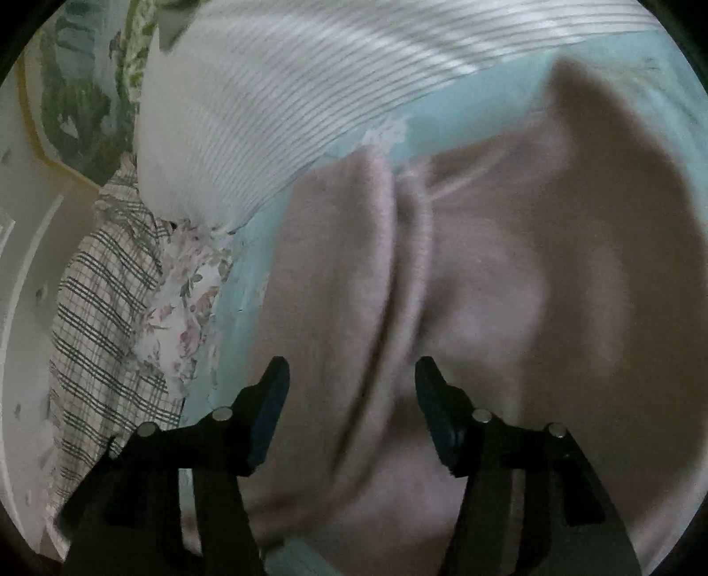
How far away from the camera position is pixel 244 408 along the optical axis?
82 mm

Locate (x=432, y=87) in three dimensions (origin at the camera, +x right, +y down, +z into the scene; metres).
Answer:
(0.079, -0.204, 0.204)

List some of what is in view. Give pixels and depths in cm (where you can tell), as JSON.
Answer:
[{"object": "checked cloth", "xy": [98, 310]}, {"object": "floral cloth", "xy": [186, 306], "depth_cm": 57.4}, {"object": "garment", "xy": [509, 288]}]

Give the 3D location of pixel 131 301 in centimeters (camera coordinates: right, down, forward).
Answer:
(-60.9, 1.8, 57.2)

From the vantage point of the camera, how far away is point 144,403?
52.4 cm

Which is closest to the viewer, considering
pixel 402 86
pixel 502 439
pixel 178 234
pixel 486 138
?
pixel 502 439

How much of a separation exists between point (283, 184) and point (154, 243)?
523 mm

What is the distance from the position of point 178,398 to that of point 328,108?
71.9 centimetres

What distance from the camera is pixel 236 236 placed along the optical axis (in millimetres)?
559

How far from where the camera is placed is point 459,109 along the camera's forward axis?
0.18 meters

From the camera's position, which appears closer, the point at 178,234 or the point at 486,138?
the point at 486,138

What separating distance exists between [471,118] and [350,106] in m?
0.15

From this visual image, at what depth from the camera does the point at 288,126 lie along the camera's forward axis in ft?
0.97

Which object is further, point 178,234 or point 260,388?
point 178,234

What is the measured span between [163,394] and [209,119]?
2.147 ft

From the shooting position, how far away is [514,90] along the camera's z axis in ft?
0.45

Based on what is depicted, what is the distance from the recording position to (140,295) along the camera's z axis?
0.60m

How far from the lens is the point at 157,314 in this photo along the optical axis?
568 millimetres
